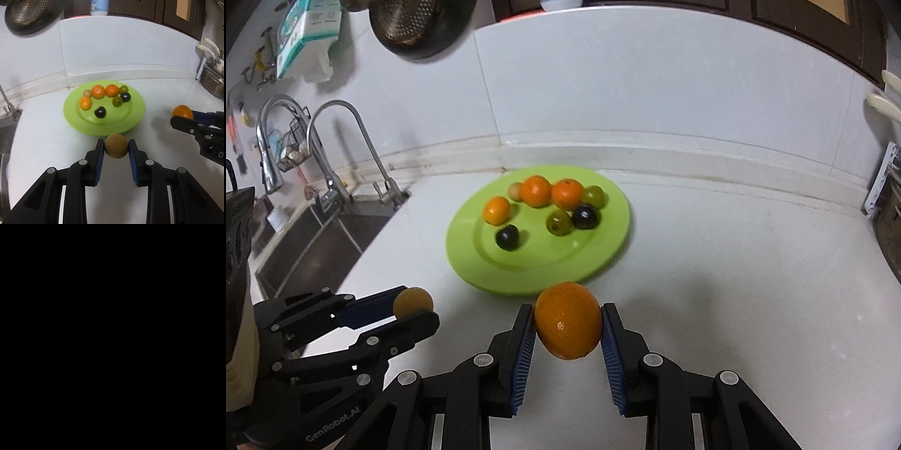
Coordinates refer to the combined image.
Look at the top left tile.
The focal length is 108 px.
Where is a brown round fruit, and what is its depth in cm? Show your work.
Pixel: (116, 146)
Edges: (116, 133), (116, 158)
Span in pixels = 158 - 133 = 25 px
Actual span: about 2.6 cm
Distance from the camera = focal length * actual span / span in pixels = 108 * 2.6 / 25 = 11.2 cm
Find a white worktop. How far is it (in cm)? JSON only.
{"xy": [43, 136], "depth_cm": 21.7}
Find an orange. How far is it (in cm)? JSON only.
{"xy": [183, 111], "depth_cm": 13.2}
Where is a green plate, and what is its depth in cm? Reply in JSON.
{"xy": [135, 122], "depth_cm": 24.1}
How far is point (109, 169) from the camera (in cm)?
18.2
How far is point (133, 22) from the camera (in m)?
0.259
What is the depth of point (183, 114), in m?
0.131
